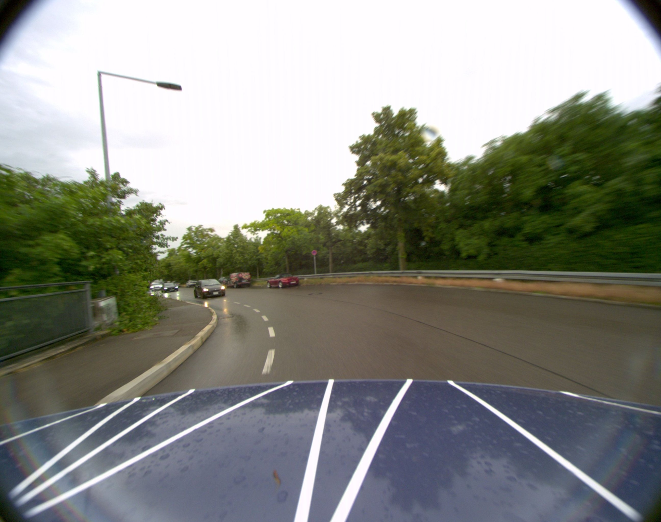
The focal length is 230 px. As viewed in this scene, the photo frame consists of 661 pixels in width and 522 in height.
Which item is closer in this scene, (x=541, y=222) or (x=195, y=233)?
(x=541, y=222)

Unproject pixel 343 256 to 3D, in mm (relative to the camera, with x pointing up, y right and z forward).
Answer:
(745, 1247, 23723)

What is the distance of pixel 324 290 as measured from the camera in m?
15.5

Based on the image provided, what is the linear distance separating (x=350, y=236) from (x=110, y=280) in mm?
15555

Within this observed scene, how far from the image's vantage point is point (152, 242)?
8.48m

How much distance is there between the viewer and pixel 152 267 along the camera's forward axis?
901 cm

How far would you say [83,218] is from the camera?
235 inches

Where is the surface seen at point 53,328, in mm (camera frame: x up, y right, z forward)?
(-1225, -5255, 4384)

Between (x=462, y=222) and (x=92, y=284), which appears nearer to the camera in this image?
(x=92, y=284)

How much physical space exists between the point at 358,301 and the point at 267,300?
5672mm

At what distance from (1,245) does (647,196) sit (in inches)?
645

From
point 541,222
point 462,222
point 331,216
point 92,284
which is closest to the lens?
point 92,284

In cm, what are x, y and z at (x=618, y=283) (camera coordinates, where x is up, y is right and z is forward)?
(-54, 759, 615)

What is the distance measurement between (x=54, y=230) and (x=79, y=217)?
68cm

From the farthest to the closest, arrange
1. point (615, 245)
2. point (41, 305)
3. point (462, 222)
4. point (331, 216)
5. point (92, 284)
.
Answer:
point (331, 216), point (462, 222), point (615, 245), point (92, 284), point (41, 305)

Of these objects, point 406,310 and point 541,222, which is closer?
point 406,310

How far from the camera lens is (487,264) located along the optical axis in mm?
12785

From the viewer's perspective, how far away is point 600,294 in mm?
6381

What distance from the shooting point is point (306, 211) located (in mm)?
19683

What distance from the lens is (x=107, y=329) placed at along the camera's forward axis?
5767 millimetres

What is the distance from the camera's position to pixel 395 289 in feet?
42.0

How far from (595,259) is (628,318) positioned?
4.44 m

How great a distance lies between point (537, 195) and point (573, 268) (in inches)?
158
